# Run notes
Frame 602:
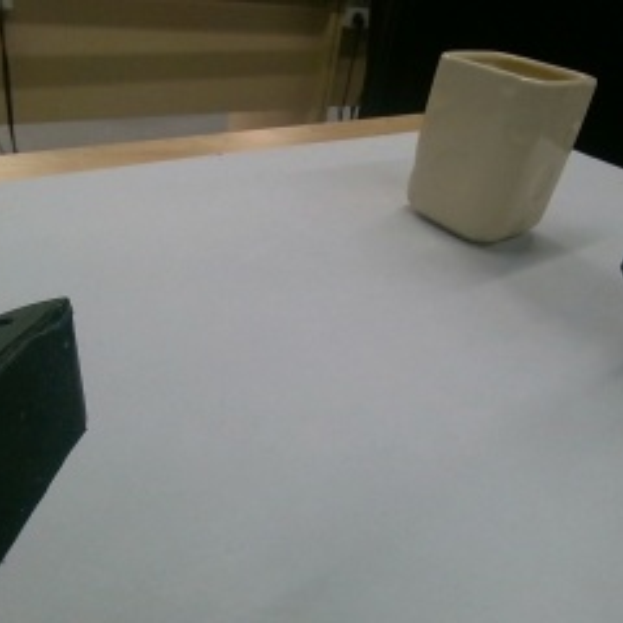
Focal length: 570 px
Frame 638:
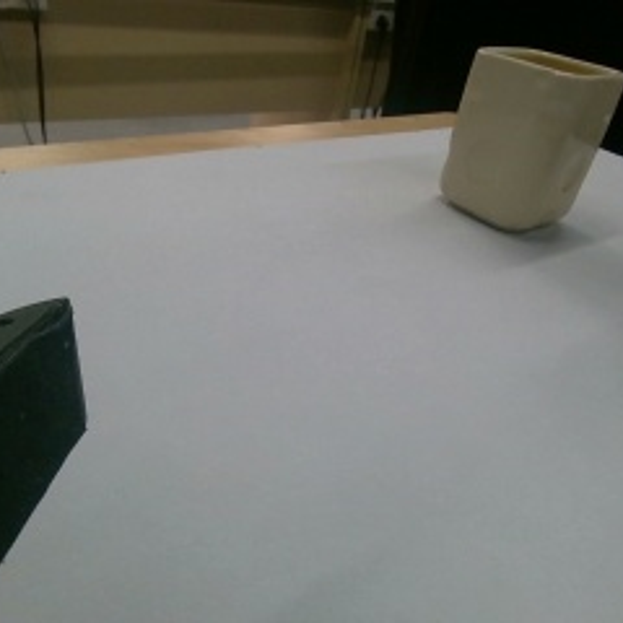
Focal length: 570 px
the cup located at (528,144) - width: 3.7 inches
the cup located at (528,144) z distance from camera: 14.2 inches
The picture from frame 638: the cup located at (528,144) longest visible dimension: 5.2 inches
